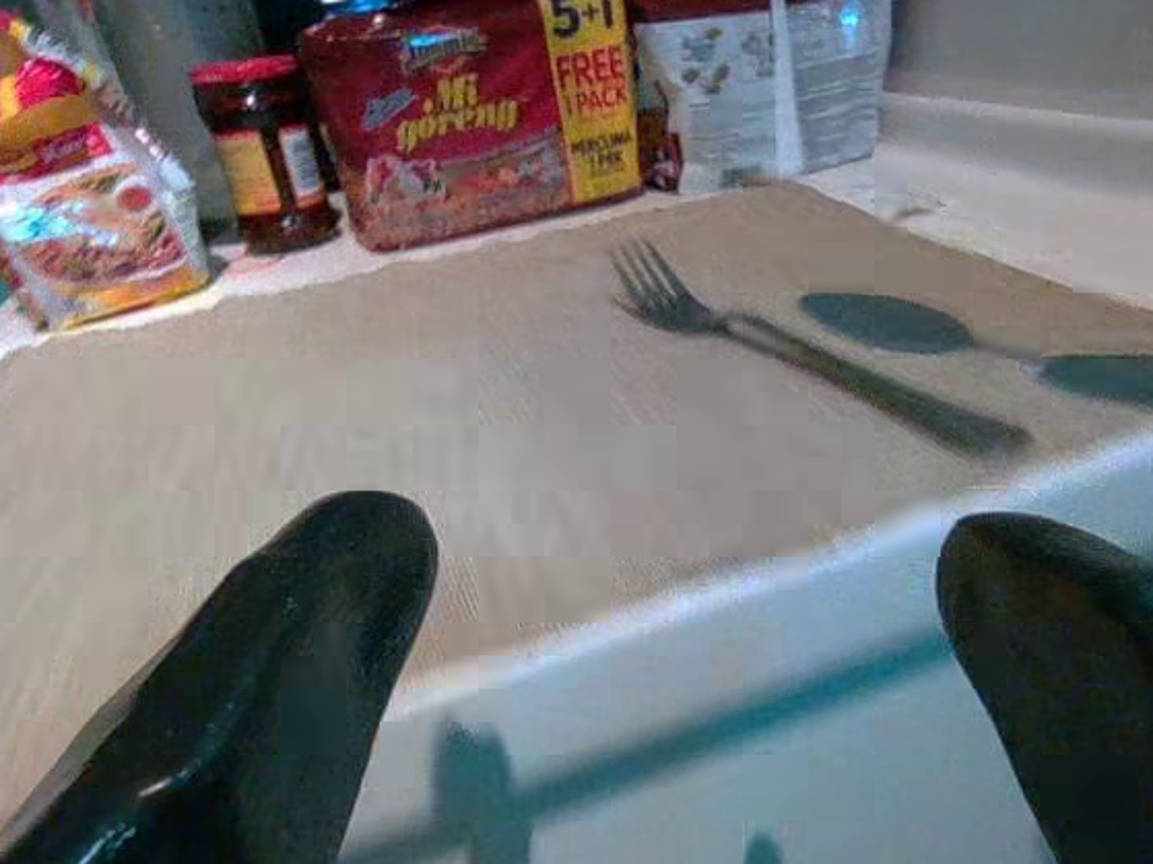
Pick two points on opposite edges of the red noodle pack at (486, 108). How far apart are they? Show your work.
Real size ≈ 17.8 cm
Edge pixels: (327, 142), (634, 77)
Size in the image = √((634 - 327)² + (142 - 77)²) = 314 px
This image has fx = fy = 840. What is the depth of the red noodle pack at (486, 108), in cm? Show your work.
Depth = focal length × real size / size in the image = 840 × 17.8 / 314 = 47.6 cm
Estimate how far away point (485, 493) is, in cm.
24.2
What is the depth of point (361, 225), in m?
0.487
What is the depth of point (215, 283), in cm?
47.6
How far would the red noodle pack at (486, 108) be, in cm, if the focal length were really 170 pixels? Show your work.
Depth = focal length × real size / size in the image = 170 × 17.8 / 314 = 9.6 cm
